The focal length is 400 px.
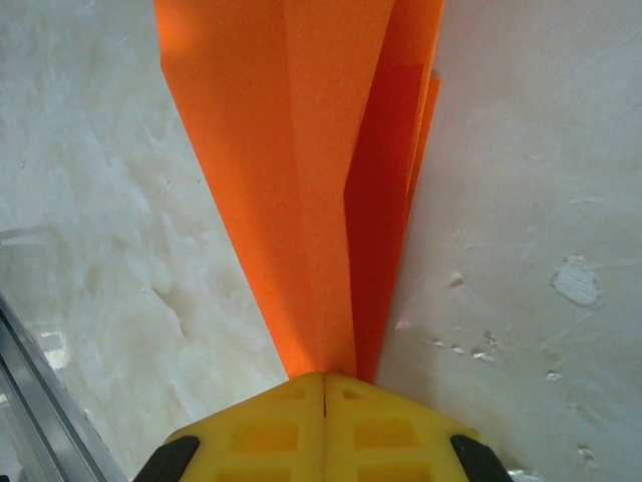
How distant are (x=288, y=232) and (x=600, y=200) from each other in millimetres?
66

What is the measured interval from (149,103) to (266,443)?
121 millimetres

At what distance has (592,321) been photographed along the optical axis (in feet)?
0.209

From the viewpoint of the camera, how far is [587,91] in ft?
0.207

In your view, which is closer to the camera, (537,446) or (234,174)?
(537,446)

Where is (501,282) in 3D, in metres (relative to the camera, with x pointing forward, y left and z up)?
(0.072, -0.033, -0.007)

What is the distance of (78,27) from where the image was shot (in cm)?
17.1

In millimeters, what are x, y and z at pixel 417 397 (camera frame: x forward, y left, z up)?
(83, -20, -32)

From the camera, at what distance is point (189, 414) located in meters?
0.132

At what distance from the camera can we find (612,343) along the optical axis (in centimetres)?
6.2

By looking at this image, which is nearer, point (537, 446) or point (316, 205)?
point (537, 446)

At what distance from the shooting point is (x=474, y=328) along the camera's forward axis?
0.246 ft

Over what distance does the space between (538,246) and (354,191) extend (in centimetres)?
3.7

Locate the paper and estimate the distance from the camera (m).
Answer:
(301, 201), 0.096 m

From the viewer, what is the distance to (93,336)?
0.569 ft

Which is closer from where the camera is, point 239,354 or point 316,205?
point 316,205

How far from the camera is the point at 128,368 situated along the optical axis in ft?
0.512

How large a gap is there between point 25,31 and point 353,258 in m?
0.236
